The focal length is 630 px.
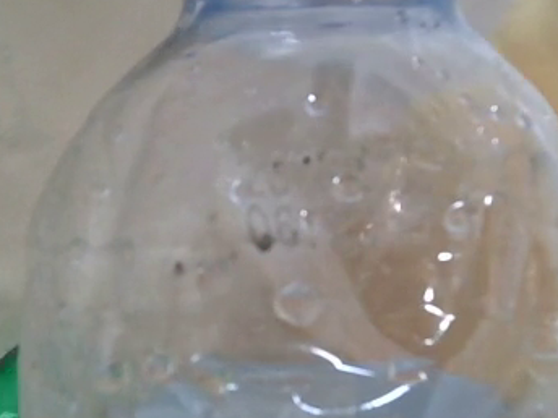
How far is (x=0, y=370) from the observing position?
0.310 meters

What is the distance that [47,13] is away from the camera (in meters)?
0.483

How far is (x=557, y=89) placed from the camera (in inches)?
7.66

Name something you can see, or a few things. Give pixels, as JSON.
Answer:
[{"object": "clear bottle", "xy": [318, 305]}]

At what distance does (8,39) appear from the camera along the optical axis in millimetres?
455

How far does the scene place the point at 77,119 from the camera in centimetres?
45.1
